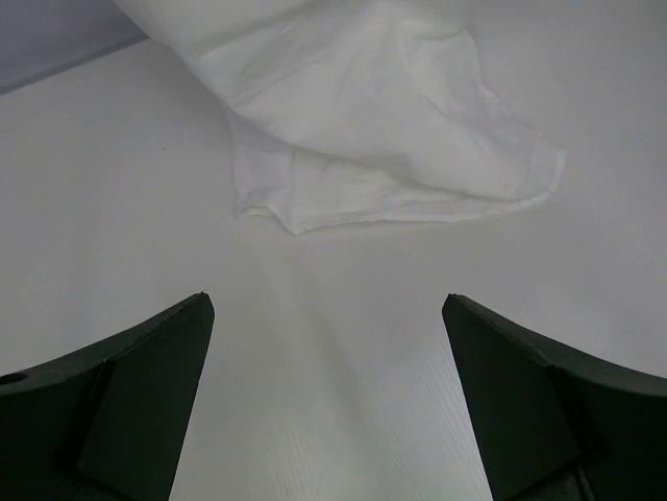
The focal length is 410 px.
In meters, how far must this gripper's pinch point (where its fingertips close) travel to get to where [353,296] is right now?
0.270

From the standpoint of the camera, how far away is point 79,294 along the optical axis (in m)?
0.453

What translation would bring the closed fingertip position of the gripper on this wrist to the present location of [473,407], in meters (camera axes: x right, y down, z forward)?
(0.044, 0.028, -0.025)

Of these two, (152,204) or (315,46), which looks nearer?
(315,46)

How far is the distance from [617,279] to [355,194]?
0.275 m

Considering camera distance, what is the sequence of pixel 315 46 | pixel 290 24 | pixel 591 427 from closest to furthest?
pixel 591 427
pixel 290 24
pixel 315 46

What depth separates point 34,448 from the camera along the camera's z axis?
0.203 feet

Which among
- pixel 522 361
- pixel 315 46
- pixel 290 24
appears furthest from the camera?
pixel 315 46

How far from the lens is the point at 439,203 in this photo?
43.1cm

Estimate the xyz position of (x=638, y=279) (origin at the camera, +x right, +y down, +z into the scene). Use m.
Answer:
(0.298, 0.024, 0.394)

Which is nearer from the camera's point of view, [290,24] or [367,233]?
[290,24]

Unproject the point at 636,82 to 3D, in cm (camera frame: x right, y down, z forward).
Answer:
(34.8, -19.8, 46.4)

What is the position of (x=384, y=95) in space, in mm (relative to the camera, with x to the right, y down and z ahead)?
(48, -156, 398)

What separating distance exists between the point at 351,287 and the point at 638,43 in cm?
45.2

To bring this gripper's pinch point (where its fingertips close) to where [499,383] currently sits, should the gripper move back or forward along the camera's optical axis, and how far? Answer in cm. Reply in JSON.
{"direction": "back", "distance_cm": 4.5}

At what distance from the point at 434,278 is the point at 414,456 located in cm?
16.9

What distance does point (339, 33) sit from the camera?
38.9 cm

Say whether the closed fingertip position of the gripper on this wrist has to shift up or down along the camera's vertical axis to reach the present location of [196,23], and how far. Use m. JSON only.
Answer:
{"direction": "up", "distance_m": 0.202}

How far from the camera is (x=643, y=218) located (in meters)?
0.412

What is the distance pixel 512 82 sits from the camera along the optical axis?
1.574 feet

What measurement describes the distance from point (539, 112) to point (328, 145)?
9.96 inches

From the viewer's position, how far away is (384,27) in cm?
40.4

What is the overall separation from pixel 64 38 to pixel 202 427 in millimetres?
549

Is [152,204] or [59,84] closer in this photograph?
[152,204]

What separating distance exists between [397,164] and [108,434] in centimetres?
36.9

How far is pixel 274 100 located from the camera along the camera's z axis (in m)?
0.395

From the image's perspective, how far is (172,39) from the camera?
1.058 ft
